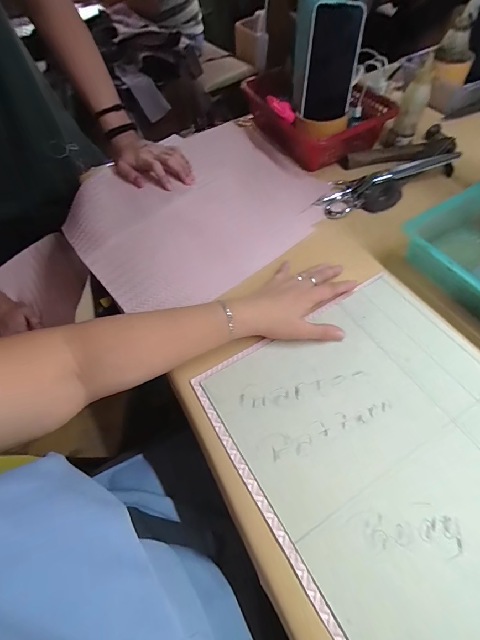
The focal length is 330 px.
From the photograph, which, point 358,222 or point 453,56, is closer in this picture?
point 358,222

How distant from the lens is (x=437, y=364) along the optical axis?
1.273 ft

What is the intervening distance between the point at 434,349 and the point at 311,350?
0.15 metres

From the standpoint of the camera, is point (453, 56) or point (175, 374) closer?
point (175, 374)

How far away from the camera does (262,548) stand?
0.30 m

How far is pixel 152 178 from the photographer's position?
586 mm

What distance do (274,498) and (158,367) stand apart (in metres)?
0.18

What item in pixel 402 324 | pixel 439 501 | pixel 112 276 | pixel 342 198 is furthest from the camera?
pixel 342 198

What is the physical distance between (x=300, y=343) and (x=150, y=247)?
10.74 inches

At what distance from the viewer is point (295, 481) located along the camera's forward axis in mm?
329

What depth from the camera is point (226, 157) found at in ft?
2.07

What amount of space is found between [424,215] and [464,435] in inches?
10.85

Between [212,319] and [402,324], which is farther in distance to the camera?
[402,324]

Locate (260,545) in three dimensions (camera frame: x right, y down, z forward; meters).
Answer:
(0.019, 0.210, 0.306)

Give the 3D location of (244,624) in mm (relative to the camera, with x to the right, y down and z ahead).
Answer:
(5, 301, 325)

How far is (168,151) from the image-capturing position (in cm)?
58.3

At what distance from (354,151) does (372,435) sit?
495mm

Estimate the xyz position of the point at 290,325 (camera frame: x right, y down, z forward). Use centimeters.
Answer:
(6.2, 0.7, 40.1)

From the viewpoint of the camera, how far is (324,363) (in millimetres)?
396

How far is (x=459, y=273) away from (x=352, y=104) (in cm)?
37.0

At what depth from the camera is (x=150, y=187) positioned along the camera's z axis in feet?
1.92

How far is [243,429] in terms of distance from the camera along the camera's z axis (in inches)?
14.16

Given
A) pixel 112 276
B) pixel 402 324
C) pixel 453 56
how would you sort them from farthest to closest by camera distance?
pixel 453 56
pixel 112 276
pixel 402 324
